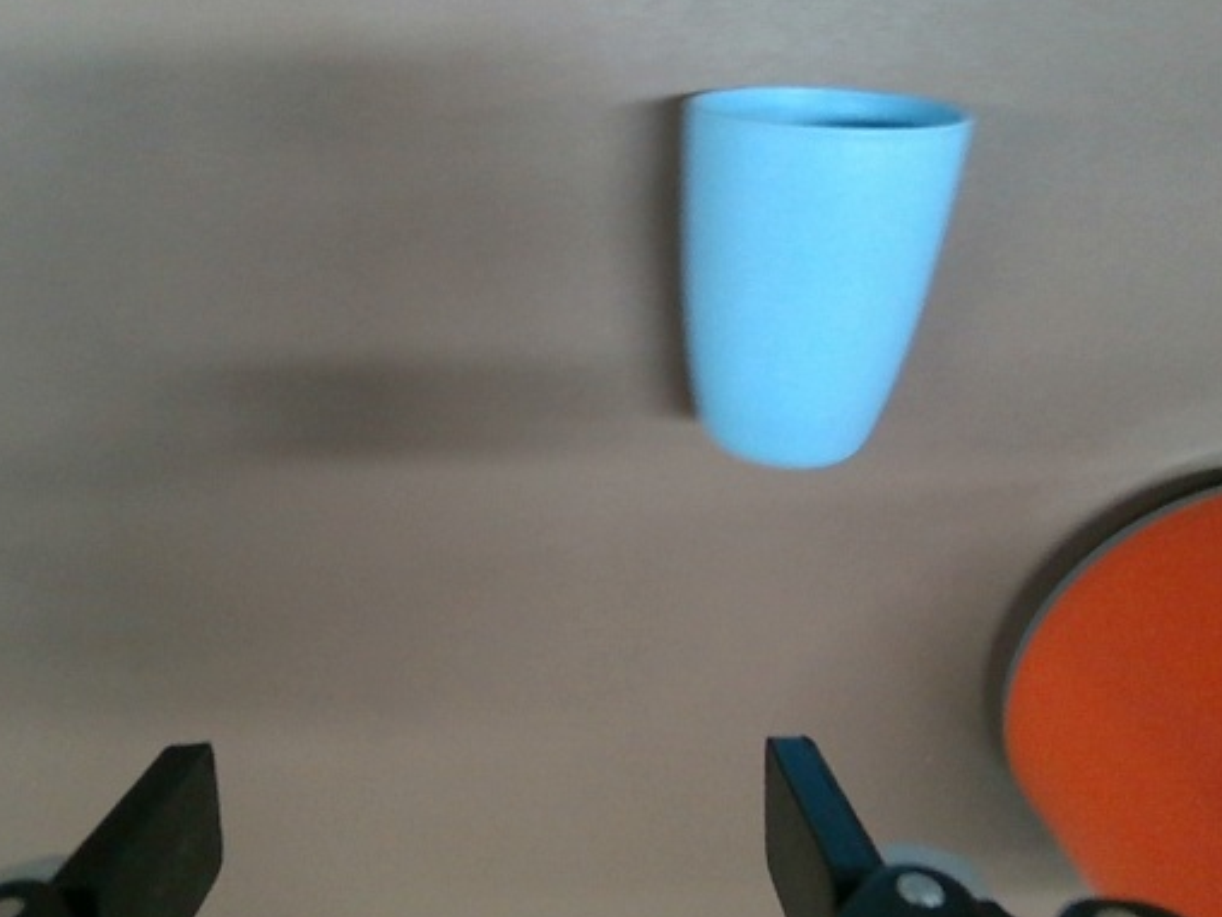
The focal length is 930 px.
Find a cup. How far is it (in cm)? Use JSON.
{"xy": [819, 188], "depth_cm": 24.0}
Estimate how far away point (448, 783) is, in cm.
39.5
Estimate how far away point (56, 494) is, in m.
0.344
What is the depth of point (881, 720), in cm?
38.4
